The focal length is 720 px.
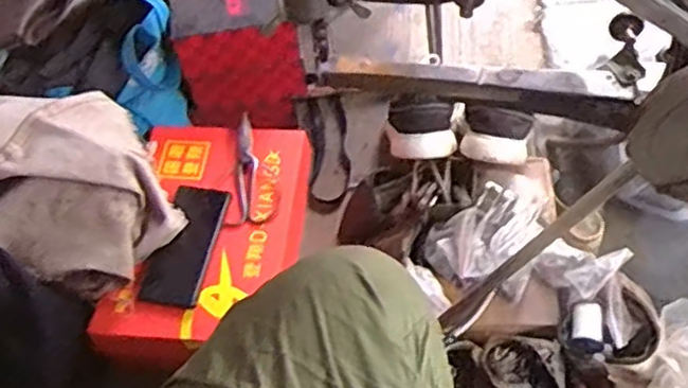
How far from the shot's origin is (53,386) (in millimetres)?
804

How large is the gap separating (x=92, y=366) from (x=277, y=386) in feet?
1.425

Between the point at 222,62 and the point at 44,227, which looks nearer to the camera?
the point at 44,227

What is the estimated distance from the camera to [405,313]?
1.621ft

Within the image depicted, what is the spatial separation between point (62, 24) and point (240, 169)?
0.927 ft

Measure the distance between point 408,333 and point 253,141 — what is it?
47.7cm

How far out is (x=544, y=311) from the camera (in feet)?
2.744

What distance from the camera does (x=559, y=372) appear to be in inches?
31.30

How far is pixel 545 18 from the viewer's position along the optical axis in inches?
44.66

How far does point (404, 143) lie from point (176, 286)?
0.328 metres

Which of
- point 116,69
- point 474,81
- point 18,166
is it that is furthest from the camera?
point 116,69

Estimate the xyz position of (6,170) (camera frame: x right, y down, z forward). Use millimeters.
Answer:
(-356, -25, 764)

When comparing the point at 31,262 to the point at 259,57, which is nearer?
the point at 31,262

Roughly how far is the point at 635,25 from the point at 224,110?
22.05 inches

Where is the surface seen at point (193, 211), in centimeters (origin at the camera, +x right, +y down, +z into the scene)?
(-18.0, 2.1, 86.4)

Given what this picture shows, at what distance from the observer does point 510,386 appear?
808 millimetres

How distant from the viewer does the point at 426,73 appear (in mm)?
584

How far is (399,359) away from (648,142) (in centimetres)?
25.6

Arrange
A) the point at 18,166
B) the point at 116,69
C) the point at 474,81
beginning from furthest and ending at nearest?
the point at 116,69 → the point at 18,166 → the point at 474,81

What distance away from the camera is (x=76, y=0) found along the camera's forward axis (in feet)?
2.907

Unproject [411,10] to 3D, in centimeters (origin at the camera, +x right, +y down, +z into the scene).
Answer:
(10.9, -29.8, 117.2)

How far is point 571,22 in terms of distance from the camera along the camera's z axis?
3.670 feet

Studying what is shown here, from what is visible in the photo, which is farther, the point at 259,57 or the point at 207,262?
the point at 259,57
